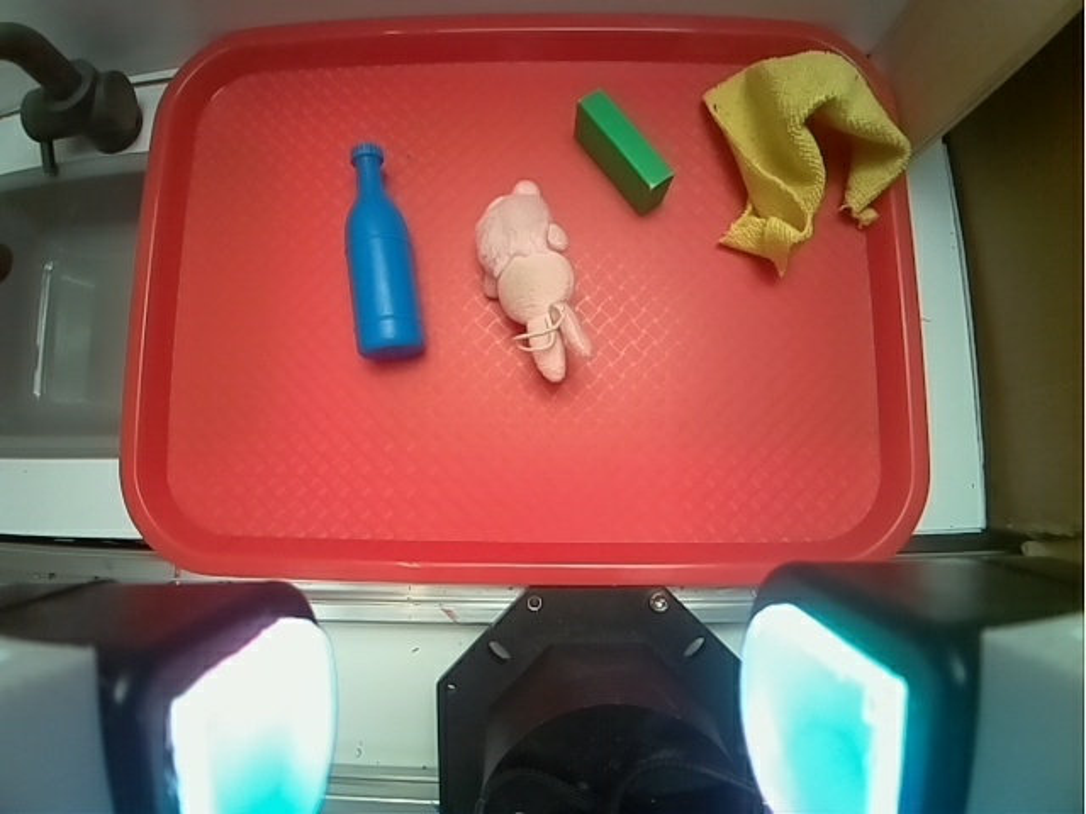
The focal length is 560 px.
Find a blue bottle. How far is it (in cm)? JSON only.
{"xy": [384, 277], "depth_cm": 27.1}
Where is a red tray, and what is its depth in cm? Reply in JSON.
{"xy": [511, 494], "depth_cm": 28.9}
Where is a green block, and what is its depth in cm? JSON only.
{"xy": [620, 150], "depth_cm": 27.4}
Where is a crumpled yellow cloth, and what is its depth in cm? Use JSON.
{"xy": [801, 146], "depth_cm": 26.6}
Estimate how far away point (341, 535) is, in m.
0.290
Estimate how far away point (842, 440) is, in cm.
28.7
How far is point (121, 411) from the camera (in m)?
0.307
